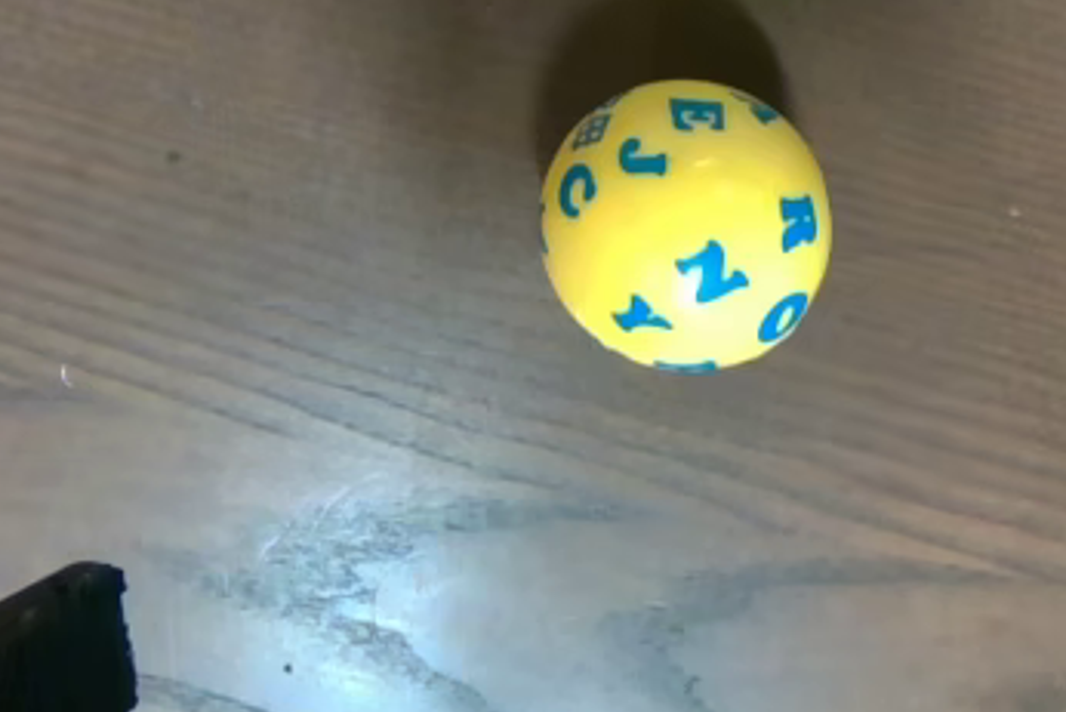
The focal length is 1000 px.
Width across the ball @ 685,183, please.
6.1 centimetres, roughly.

